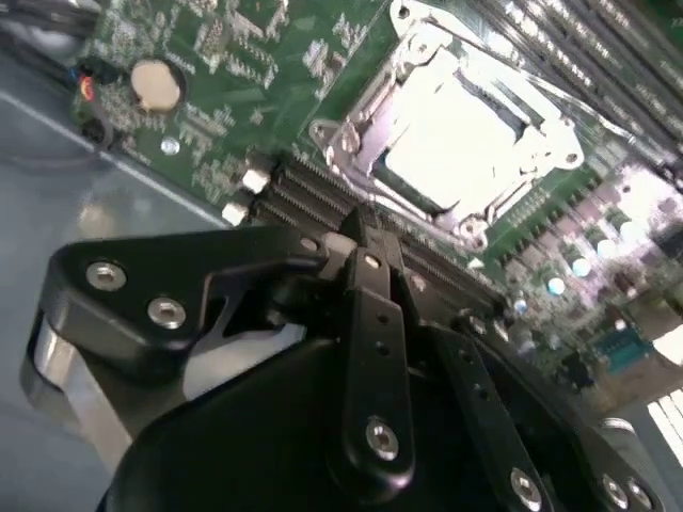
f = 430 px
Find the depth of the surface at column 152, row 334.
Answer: Roughly 66 mm.
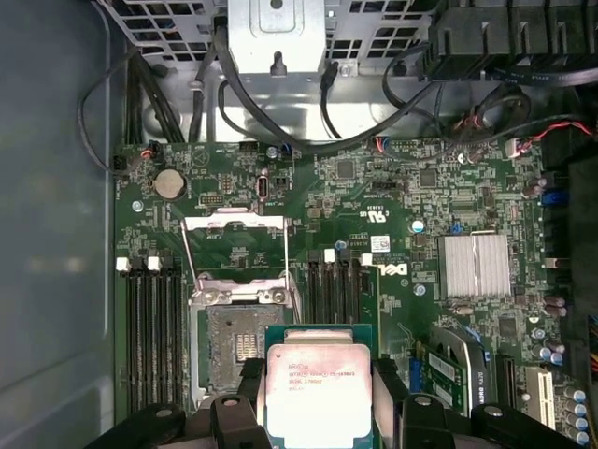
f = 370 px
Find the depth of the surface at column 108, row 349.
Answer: Roughly 247 mm.
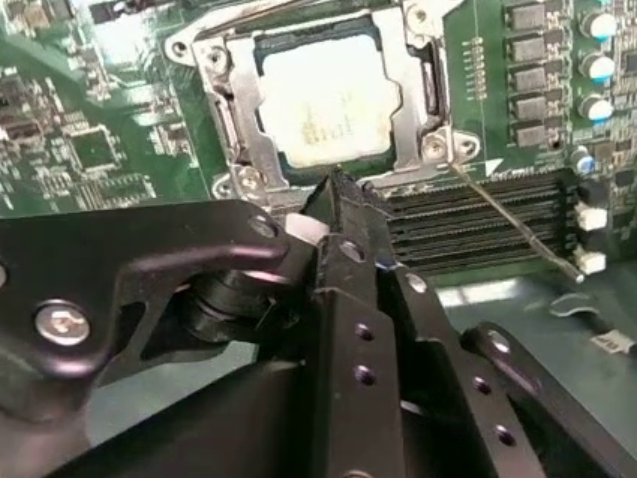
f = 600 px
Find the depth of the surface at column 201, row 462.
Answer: Roughly 65 mm.
